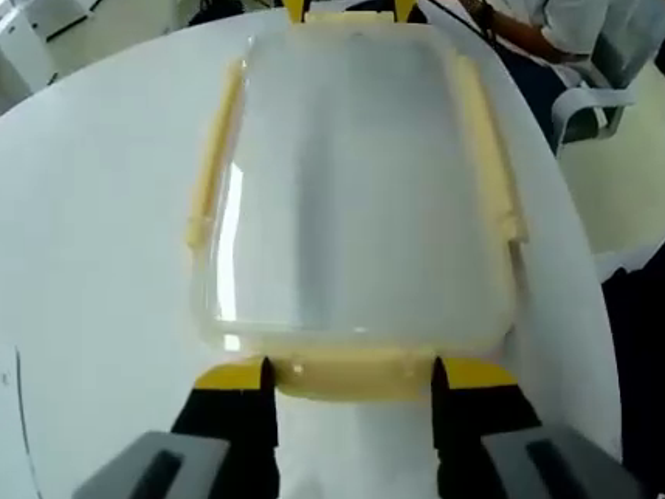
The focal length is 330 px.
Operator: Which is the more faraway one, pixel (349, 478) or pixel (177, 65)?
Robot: Pixel (177, 65) is more distant.
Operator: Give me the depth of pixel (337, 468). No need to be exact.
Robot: Its depth is about 18 centimetres.
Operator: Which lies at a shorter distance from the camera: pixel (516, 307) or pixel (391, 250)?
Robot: Pixel (391, 250), I think.
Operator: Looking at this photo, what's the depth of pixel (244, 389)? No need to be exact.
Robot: 9 centimetres from the camera.
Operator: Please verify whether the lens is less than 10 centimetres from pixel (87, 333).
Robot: No.
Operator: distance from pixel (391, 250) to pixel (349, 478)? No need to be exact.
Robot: Just about 16 centimetres.
